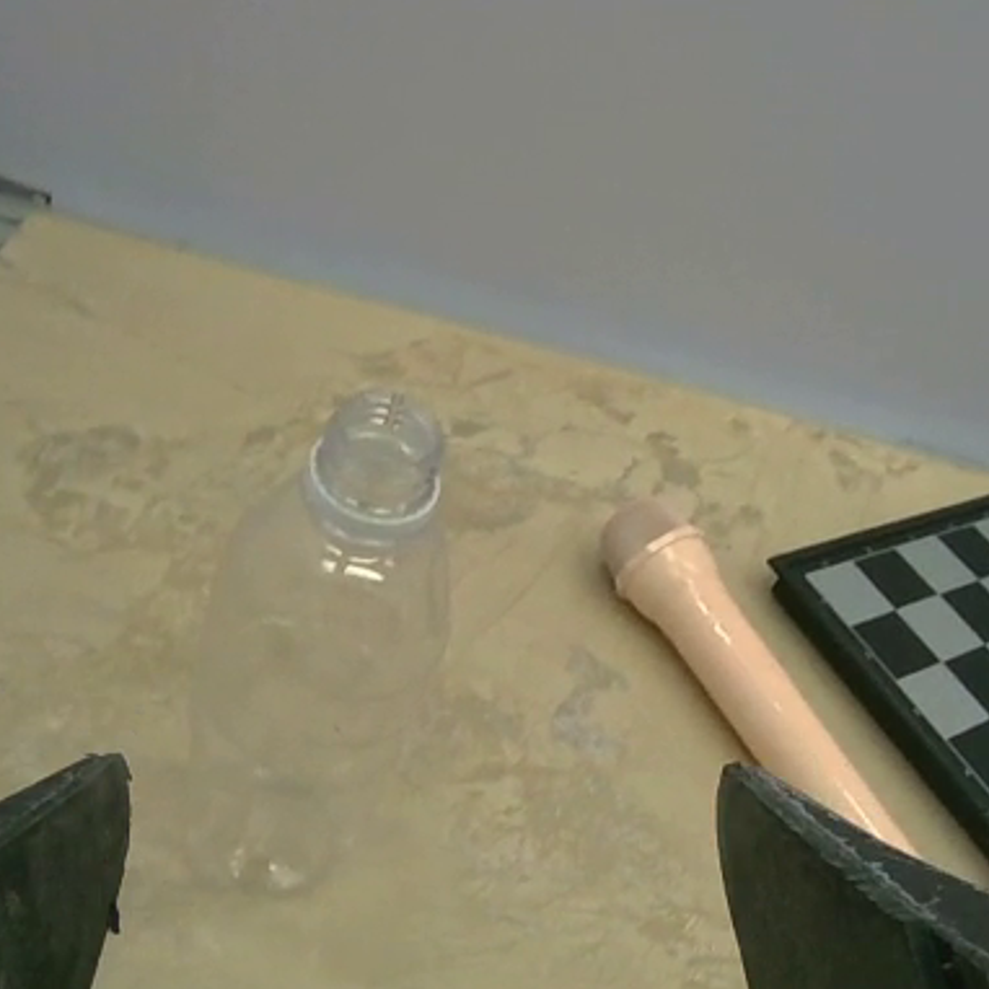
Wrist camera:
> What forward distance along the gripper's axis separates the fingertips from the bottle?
13.1 centimeters.
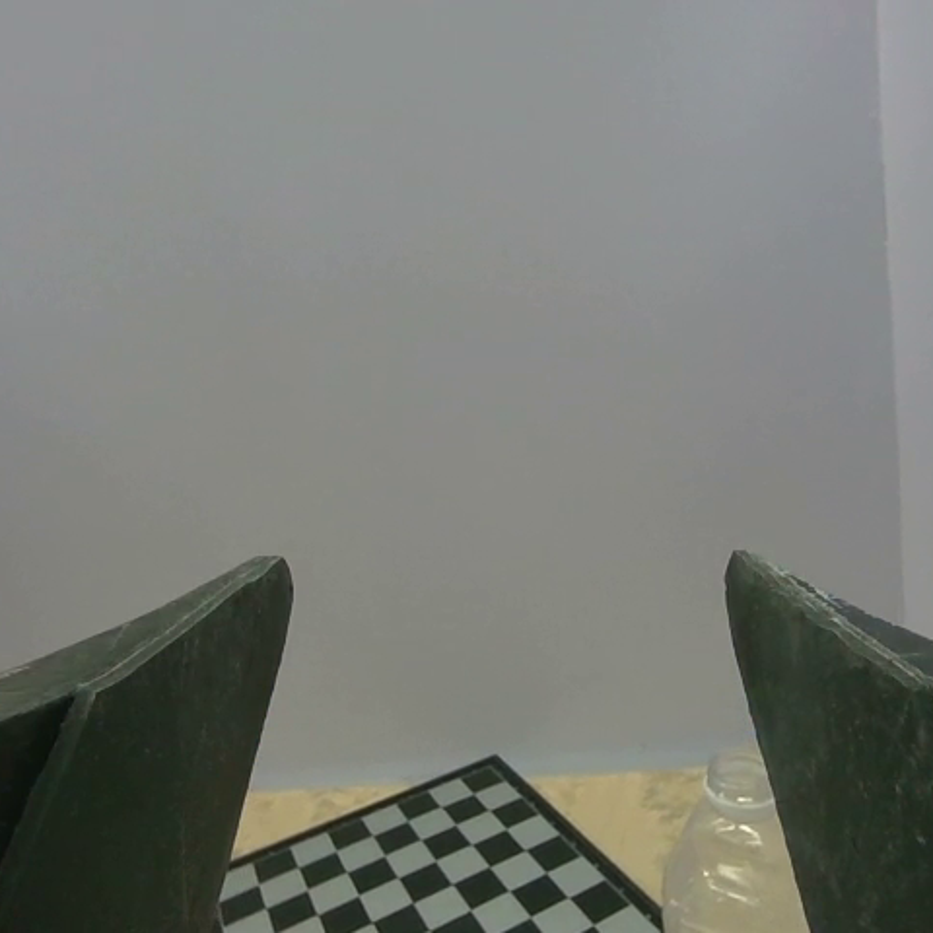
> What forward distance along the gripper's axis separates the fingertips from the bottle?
1.2 centimeters.
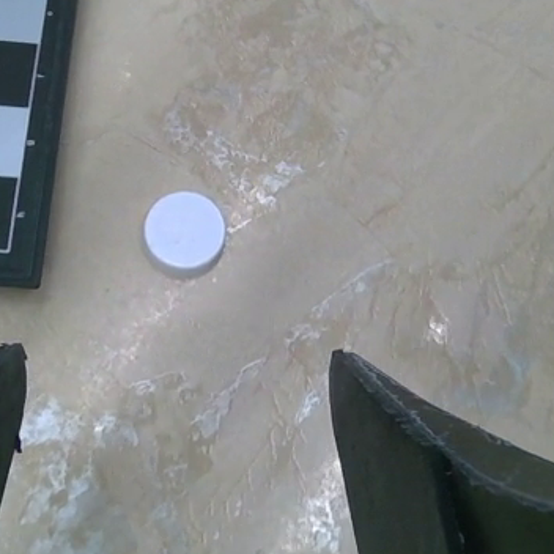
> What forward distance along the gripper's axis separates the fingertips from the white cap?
12.8 centimeters.
